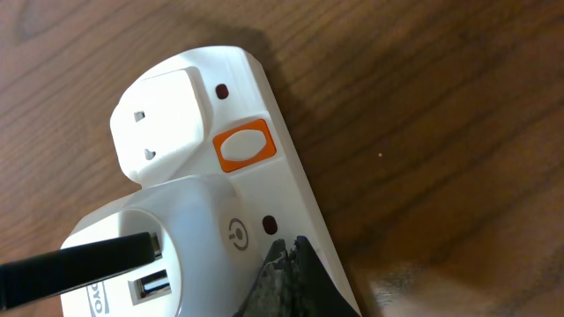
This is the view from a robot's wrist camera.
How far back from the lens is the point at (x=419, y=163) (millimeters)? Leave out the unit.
105
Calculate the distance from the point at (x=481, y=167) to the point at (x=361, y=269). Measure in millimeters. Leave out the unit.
56
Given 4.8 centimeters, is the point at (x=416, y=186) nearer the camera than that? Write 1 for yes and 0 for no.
0
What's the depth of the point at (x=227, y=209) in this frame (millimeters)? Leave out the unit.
82
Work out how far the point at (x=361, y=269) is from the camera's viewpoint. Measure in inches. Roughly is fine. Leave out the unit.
4
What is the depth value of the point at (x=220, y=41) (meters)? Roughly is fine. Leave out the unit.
0.14
